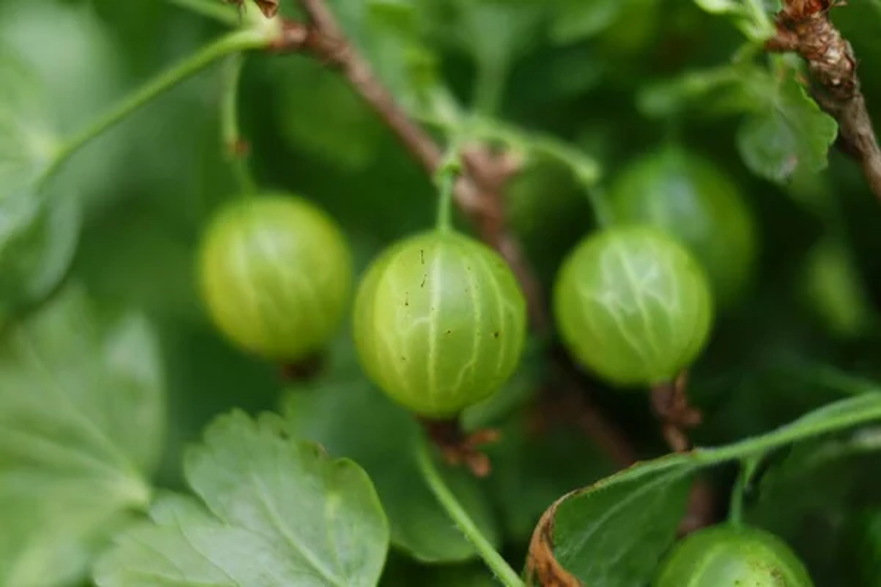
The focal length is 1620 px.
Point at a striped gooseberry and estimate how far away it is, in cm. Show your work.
Location: (439, 323)
Edges: (438, 417), (439, 231)
Apparent span = √((439 − 438)² + (417 − 231)²) = 186 px
Actual span ≈ 1.6 cm
Depth = focal length × actual span ÷ apparent span = 1620 × 1.6 ÷ 186 = 13.9 cm
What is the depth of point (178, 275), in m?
0.206
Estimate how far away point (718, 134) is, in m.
0.175
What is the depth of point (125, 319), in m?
0.174
